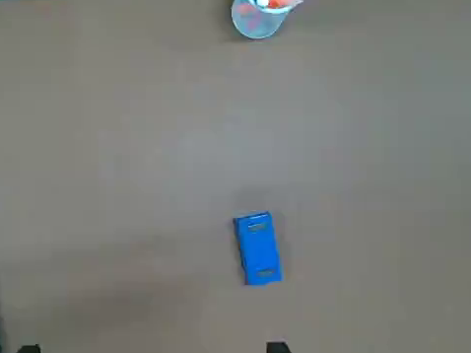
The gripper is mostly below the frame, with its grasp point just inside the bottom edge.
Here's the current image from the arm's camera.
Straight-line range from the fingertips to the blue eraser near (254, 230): 448 millimetres.
